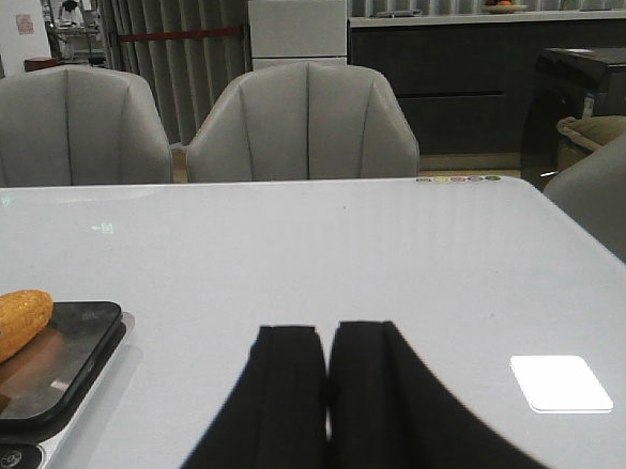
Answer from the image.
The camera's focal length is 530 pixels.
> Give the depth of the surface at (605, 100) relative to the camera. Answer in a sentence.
The surface at (605, 100) sits 155.3 cm from the camera.
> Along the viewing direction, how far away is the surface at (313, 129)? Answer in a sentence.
The surface at (313, 129) has a depth from the camera of 114.0 cm.
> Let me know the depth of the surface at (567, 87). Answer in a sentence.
Measured from the camera, the surface at (567, 87) is 175.8 cm away.
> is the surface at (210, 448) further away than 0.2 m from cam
no
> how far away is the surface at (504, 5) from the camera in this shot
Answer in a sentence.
Relative to the camera, the surface at (504, 5) sits at a depth of 299.8 cm.
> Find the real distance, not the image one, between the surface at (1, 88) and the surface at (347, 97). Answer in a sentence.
Between the surface at (1, 88) and the surface at (347, 97), the distance is 72.9 cm.
